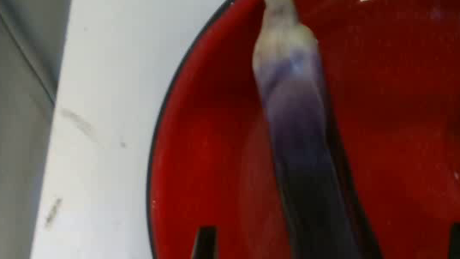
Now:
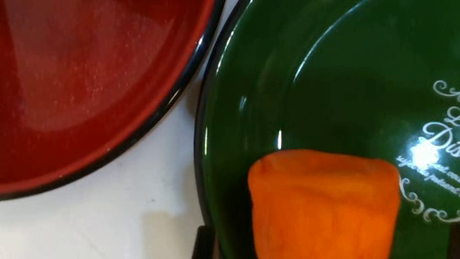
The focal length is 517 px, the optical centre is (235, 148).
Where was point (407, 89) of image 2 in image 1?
out of view
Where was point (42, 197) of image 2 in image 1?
out of view
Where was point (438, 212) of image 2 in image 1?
out of view
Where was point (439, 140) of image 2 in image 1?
out of view
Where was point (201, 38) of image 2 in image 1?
out of view
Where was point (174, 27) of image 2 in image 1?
out of view
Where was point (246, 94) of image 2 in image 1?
out of view
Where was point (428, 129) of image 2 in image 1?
out of view
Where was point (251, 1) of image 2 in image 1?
out of view
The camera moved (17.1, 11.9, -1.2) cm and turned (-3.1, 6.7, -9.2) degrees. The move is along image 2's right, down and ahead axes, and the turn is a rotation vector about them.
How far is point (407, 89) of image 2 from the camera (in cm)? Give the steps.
Match in image 1: out of view, so can't triangulate
Depth by eye ≈ 24.1 cm
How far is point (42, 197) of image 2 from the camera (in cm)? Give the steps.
Match in image 1: out of view, so can't triangulate
Depth by eye ≈ 27.6 cm
